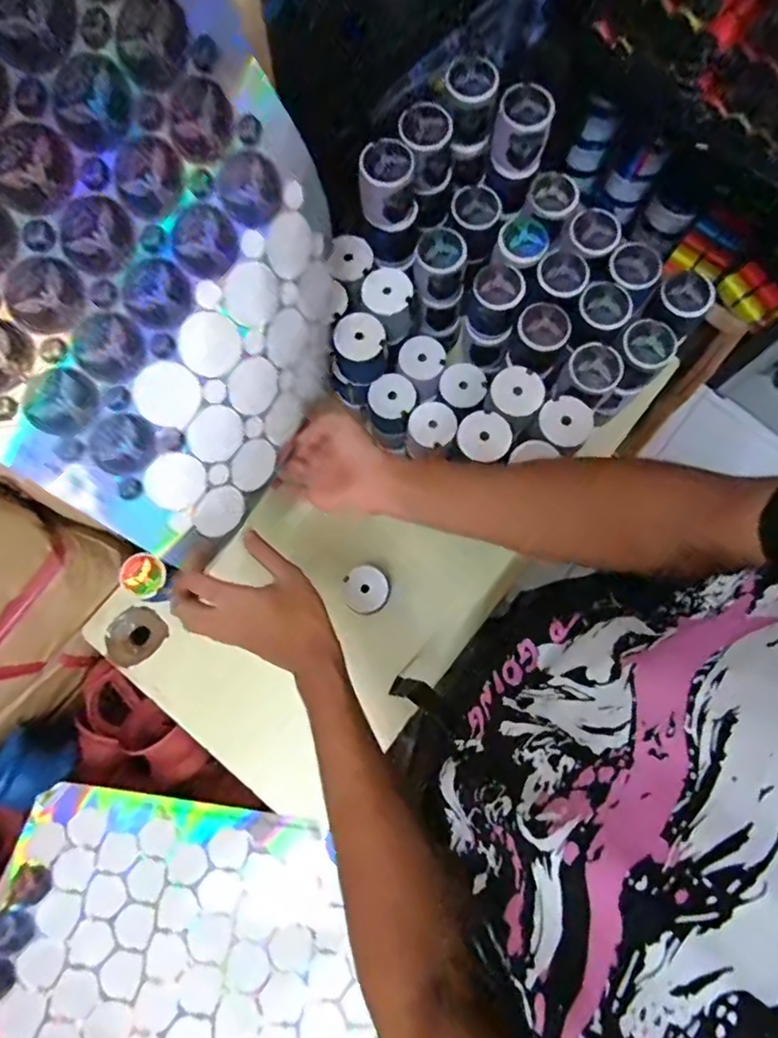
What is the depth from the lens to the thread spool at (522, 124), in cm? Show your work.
Opposite edges: (533, 82), (507, 176)
Actual size across the view ≈ 10.5 cm
Apparent size = sqrt((533 - 507)^2 + (176 - 82)^2) = 98 px
Focal length ≈ 580 px
Depth = focal length * actual size / apparent size = 580 * 10.5 / 98 = 62.1 cm
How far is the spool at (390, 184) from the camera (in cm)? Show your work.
Opposite edges: (386, 138), (386, 230)
Actual size across the view ≈ 9.9 cm
Apparent size = 230 - 138 = 92 px
Depth = focal length * actual size / apparent size = 580 * 9.9 / 92 = 62.4 cm
